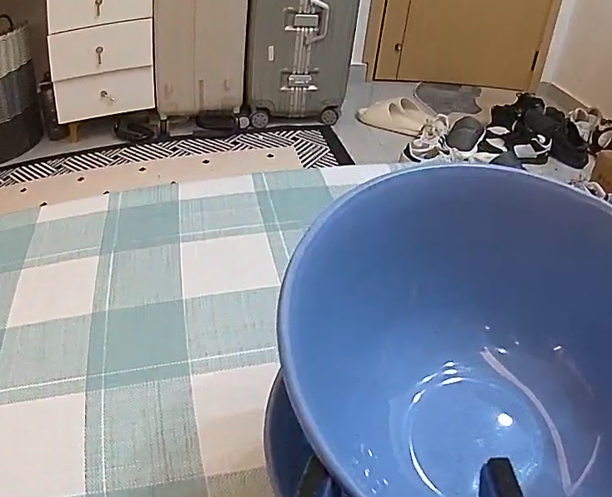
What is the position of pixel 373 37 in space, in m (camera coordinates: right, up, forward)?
(0.308, 1.141, 2.567)

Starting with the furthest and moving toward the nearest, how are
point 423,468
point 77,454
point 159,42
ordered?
point 159,42, point 77,454, point 423,468

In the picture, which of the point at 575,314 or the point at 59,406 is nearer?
the point at 575,314

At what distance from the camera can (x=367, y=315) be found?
206 mm

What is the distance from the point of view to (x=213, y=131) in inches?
82.54

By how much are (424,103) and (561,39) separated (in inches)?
42.23

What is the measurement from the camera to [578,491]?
0.573 feet

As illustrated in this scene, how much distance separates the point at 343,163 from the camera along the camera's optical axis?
1903 millimetres

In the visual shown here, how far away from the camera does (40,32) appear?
1853 millimetres

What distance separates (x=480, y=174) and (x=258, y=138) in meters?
1.92

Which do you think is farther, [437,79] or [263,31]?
[437,79]

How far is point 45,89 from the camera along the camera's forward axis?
1.96m

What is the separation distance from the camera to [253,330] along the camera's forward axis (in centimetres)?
47.5

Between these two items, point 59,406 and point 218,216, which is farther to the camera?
point 218,216

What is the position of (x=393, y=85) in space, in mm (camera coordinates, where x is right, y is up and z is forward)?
(437, 897, 2666)

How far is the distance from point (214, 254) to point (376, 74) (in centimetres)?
239.3

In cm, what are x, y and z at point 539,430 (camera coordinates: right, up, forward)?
(10.5, -8.2, 20.4)

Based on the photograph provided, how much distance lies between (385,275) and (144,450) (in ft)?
0.88

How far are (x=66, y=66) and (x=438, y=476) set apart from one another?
2.08 meters

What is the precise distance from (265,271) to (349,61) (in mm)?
1681

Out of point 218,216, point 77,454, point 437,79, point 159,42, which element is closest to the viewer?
point 77,454

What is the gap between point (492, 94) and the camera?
2741 mm

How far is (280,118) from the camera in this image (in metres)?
2.17
